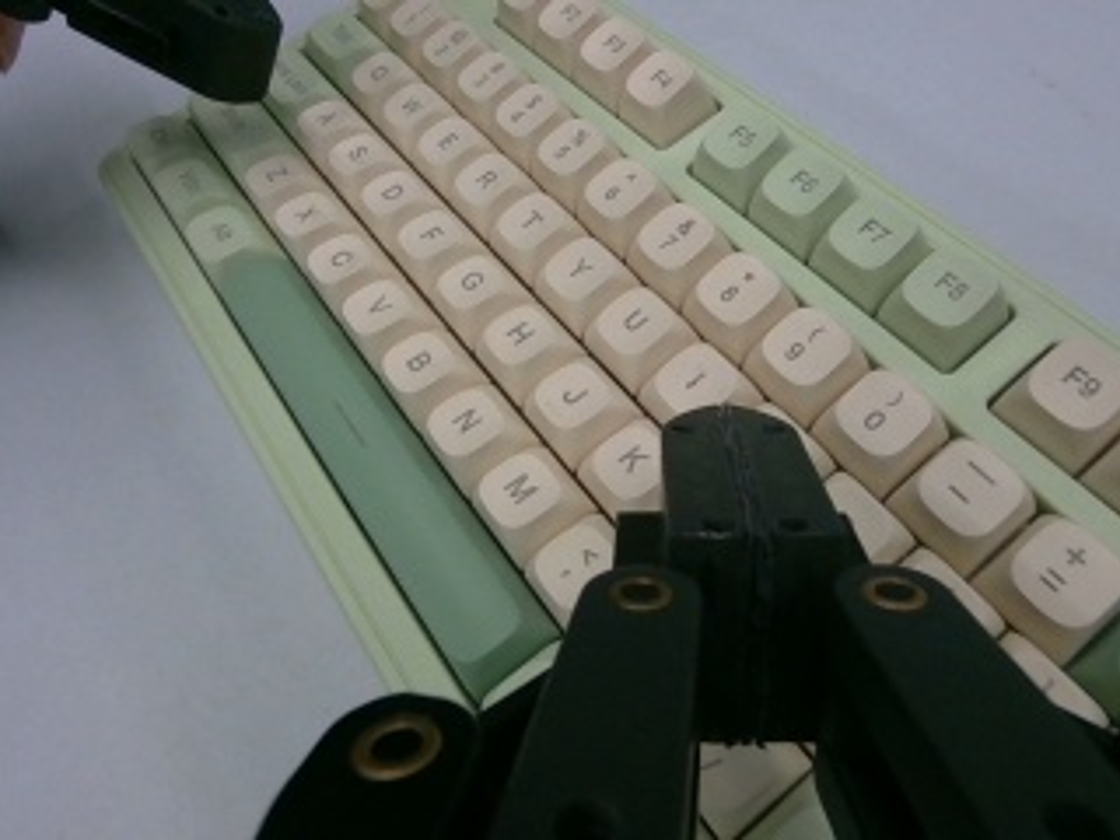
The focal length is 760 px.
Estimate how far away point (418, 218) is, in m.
0.176
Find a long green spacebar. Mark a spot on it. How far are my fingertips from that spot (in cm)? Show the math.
Where the fingertips would meet: pixel (716, 464), depth ~ 11.2 cm
Long green spacebar: pixel (484, 621), depth ~ 12.8 cm
Forward = object depth - fingertip depth = 12.8 - 11.2 = 1.6 cm
Right of the fingertips ~ -3.8 cm
Down from the fingertips ~ 2.7 cm
Distance = sqrt(forward**2 + right**2 + down**2) = sqrt(1.6**2 + (-3.8)**2 + 2.7**2) = 4.9 cm
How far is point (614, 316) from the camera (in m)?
0.156
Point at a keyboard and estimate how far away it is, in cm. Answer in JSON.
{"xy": [505, 250], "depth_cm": 17.1}
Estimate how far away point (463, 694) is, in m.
0.128
